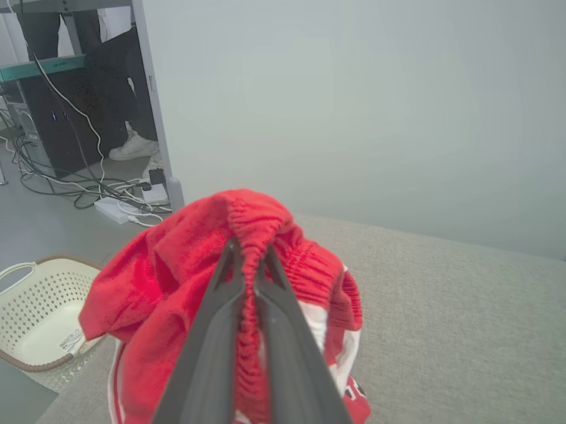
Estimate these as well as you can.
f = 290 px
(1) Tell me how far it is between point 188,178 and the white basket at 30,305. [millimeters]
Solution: Roughly 509 mm in a straight line.
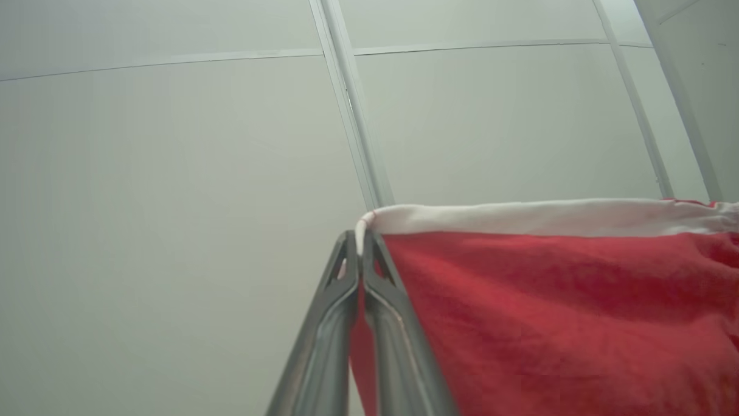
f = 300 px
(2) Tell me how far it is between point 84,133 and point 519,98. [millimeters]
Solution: Roughly 1037 mm in a straight line.
